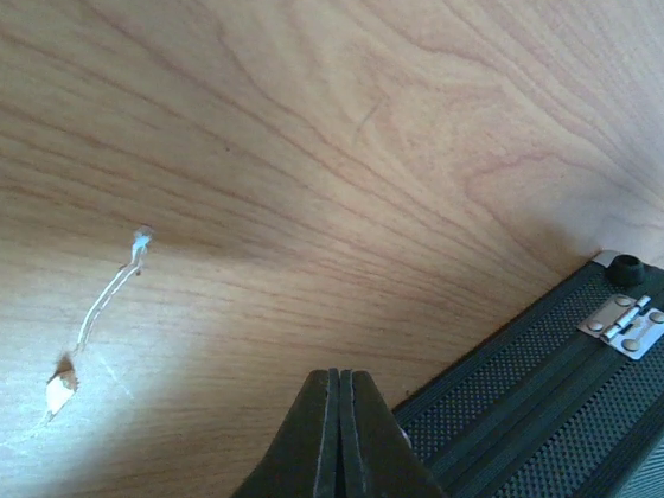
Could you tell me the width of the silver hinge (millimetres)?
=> 23 mm
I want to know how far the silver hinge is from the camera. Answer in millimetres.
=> 182 mm
